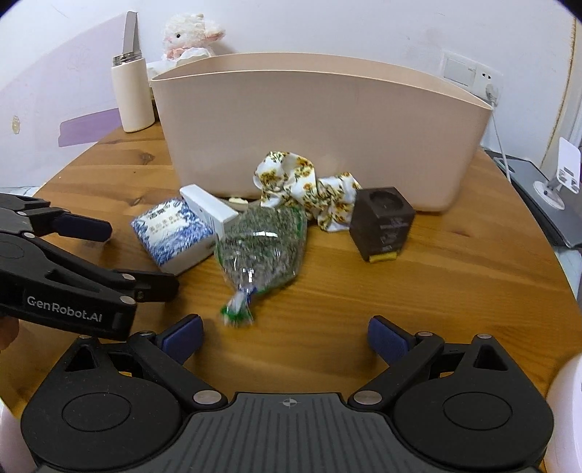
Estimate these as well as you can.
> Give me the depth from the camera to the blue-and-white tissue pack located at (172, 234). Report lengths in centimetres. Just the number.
17.5
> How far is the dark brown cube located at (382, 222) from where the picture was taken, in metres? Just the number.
0.163
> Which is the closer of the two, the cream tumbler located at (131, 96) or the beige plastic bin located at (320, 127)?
beige plastic bin
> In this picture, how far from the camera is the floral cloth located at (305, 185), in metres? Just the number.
0.180
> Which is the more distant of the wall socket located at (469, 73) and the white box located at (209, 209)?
wall socket
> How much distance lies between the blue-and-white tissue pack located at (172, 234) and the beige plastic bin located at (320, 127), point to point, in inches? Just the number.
4.9
